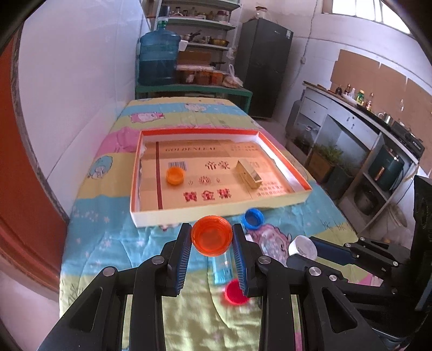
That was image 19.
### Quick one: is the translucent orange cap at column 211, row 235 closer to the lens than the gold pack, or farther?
closer

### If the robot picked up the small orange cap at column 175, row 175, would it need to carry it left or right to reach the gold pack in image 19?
right

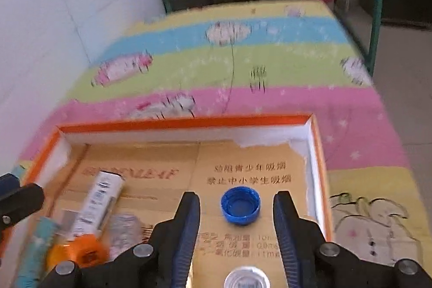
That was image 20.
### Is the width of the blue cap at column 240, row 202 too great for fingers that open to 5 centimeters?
Nope.

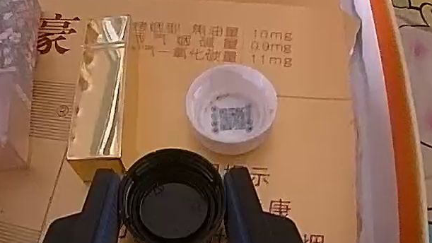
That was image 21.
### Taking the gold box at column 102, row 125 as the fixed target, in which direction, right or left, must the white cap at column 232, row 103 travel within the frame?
left

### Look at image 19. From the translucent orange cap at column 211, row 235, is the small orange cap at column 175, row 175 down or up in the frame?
up

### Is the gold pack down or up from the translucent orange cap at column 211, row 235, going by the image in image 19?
up

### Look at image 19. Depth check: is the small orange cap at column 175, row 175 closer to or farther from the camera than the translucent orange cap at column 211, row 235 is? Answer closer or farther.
farther

